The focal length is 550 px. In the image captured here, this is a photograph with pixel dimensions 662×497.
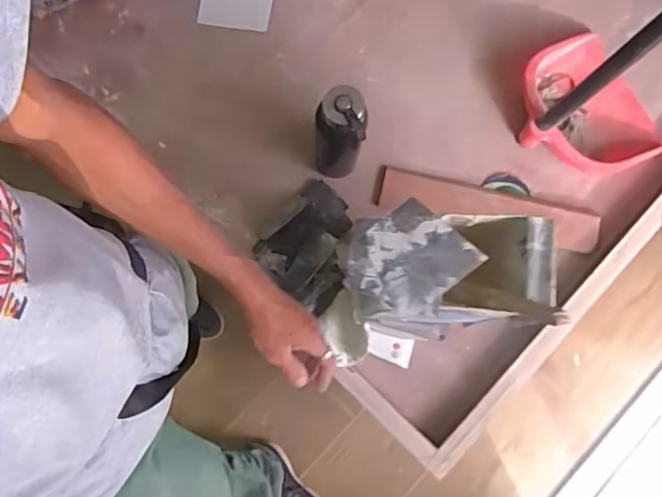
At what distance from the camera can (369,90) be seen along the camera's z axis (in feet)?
3.65

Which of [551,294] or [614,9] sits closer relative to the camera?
[551,294]

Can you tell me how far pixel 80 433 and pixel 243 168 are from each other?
722mm

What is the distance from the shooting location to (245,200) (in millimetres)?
1055

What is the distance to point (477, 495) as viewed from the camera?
128.7 cm

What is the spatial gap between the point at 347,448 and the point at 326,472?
0.07 meters

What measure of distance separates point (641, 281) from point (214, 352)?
1.02 m

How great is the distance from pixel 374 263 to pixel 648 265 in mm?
1037

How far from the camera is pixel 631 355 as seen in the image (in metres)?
1.44

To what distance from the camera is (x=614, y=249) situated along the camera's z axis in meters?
1.05

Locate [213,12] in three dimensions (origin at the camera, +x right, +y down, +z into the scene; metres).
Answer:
(-0.253, -0.502, 1.140)

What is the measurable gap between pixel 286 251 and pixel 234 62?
40.3 centimetres

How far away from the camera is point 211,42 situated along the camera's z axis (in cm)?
112.4

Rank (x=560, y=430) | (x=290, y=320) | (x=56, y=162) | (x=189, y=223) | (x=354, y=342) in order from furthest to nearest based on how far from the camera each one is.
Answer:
(x=560, y=430) > (x=354, y=342) > (x=290, y=320) > (x=189, y=223) > (x=56, y=162)

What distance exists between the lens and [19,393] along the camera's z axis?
0.31 meters

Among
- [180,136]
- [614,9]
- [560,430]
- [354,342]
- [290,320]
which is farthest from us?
[560,430]

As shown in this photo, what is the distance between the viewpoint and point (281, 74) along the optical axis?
43.28 inches

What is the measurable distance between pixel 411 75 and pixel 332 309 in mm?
496

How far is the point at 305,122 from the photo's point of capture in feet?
3.56

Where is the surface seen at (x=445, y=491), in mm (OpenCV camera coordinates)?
(250, 543, 1298)

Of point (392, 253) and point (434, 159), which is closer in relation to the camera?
point (392, 253)

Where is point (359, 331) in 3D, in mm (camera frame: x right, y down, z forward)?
(45, 138, 955)

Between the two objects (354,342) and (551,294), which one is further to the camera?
(354,342)
